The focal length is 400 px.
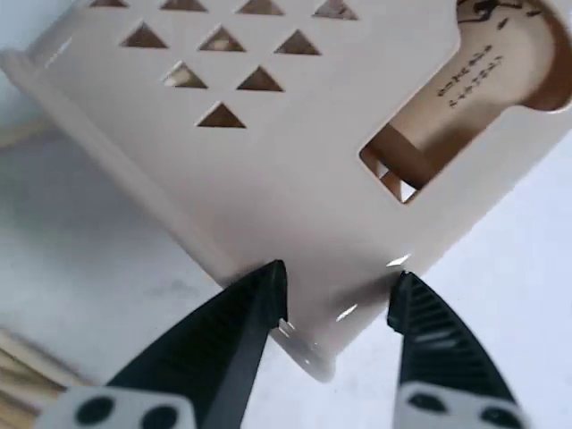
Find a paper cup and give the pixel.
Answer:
[488, 63]

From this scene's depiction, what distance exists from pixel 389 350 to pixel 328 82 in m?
0.104

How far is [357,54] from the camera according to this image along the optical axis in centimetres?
13.8

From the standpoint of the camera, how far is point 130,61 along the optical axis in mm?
129

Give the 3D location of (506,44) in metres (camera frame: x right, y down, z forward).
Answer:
(0.074, -0.059, 0.140)

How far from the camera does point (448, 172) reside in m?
0.141

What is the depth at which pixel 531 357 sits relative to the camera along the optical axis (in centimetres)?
17.0

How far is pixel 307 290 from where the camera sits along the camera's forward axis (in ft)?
0.449

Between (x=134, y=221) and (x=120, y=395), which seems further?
(x=134, y=221)

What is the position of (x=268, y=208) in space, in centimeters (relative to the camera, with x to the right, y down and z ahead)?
(-0.9, -0.2, 13.4)

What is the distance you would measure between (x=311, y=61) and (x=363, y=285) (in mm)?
78

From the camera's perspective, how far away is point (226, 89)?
5.24 inches

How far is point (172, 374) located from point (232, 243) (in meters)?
0.051

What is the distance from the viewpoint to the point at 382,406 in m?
0.158

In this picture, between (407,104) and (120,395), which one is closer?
(120,395)

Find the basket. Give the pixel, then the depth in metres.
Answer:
(269, 142), 0.134 metres

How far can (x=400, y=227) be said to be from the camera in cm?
14.0

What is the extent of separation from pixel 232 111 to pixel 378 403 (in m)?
0.122
